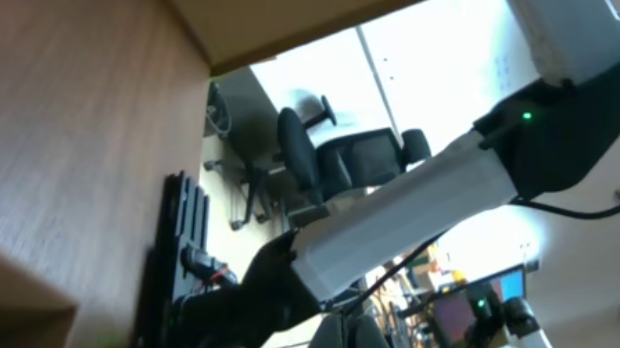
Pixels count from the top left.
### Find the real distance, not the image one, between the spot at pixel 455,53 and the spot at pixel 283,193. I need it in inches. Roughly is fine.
51

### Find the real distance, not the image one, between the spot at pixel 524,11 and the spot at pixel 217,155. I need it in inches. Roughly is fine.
87

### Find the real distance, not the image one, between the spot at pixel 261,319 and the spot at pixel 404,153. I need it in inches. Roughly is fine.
84

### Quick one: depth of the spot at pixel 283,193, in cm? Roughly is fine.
281

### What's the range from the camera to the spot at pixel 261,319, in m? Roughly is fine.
0.41

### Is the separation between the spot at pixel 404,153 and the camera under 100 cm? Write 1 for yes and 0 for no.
0

